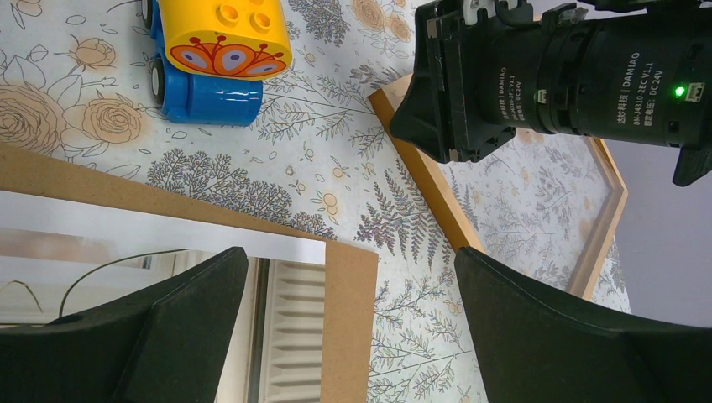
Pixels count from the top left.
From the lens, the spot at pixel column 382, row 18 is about 36 centimetres away.
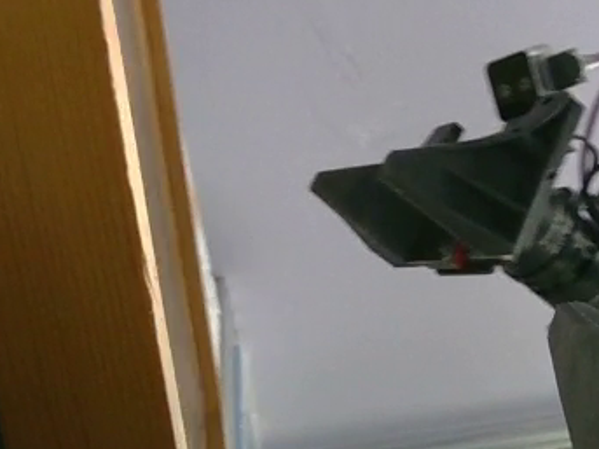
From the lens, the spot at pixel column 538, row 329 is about 84 centimetres away.
